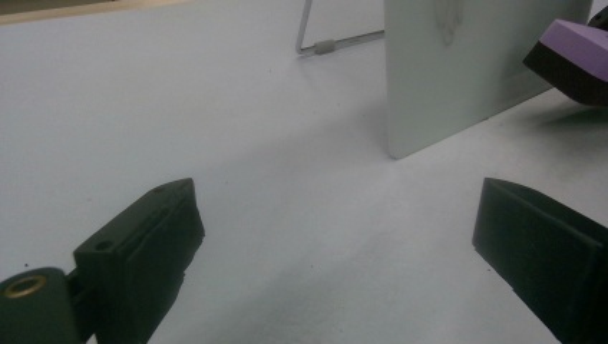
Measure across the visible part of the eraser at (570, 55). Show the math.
Real size ≈ 3.9 cm
Edges: (563, 92), (578, 24)
Size in pixels = √((578 - 563)² + (92 - 24)²) = 70 px
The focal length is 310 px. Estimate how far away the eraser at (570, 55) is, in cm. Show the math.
Depth = focal length · real size / size in pixels = 310 · 3.9 / 70 = 17.3 cm
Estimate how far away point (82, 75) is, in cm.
25.0
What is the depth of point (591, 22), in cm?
20.1
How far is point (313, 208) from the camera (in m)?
0.17
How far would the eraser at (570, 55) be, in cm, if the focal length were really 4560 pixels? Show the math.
Depth = focal length · real size / size in pixels = 4560 · 3.9 / 70 = 254.1 cm
